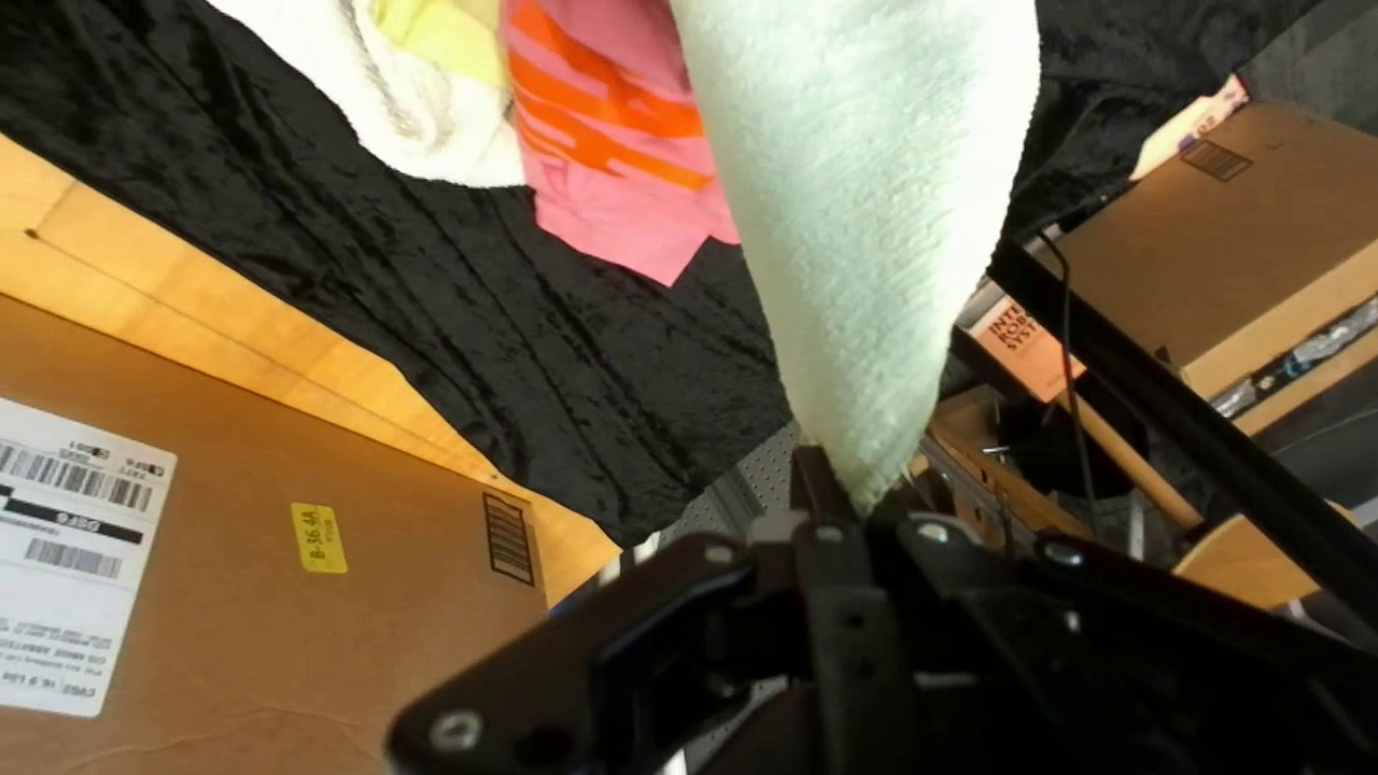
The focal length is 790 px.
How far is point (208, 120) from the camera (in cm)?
39.6
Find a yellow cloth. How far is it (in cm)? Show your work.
Pixel: (443, 30)
Edges: (393, 44), (500, 44)
Size in pixels = 500 - 393 = 107 px
True size ≈ 4.6 cm
Depth = focal length × true size / size in pixels = 790 × 4.6 / 107 = 34.0 cm
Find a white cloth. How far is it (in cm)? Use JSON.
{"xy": [427, 116], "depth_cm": 38.9}
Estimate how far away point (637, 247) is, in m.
0.486
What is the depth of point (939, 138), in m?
0.157
